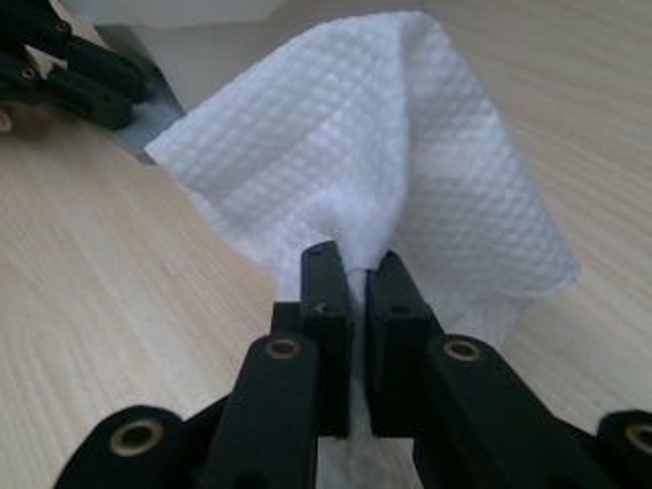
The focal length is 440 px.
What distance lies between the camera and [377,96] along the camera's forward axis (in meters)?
0.10

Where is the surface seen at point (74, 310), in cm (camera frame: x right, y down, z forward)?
(-11.7, 3.1, 19.9)

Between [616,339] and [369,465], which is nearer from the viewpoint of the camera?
[369,465]

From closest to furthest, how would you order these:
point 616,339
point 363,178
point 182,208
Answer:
point 363,178 < point 616,339 < point 182,208

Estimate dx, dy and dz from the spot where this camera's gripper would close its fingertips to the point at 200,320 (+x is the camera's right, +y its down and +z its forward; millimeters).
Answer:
(-57, 27, 77)

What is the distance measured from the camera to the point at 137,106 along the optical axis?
248 millimetres

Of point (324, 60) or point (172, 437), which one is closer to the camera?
point (172, 437)

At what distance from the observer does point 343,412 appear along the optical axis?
0.260 feet

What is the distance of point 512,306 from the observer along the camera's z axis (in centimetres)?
14.6

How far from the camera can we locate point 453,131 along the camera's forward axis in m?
0.10

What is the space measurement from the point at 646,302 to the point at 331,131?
0.489ft

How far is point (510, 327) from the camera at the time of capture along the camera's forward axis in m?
0.16

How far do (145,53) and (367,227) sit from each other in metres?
0.19

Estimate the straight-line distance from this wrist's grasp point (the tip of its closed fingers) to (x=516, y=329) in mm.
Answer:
97

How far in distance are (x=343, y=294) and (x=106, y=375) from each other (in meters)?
0.15

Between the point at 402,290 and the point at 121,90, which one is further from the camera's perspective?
the point at 121,90

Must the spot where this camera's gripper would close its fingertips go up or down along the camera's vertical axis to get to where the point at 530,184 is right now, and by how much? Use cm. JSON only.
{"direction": "up", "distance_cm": 2.1}

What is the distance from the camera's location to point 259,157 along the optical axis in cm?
10.5

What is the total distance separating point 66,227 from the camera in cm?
22.5

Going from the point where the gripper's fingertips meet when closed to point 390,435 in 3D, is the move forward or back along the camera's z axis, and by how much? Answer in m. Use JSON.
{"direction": "back", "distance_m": 0.033}

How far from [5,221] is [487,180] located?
248 mm

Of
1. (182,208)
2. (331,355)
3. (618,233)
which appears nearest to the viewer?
(331,355)

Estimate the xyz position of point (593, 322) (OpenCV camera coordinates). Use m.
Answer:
(0.101, 0.030, 0.173)

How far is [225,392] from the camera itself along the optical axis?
0.17 meters

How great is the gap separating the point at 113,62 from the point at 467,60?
0.20 metres

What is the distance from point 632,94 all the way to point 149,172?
25.1 centimetres

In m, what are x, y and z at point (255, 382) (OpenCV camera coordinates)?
(-0.010, 0.019, 0.060)
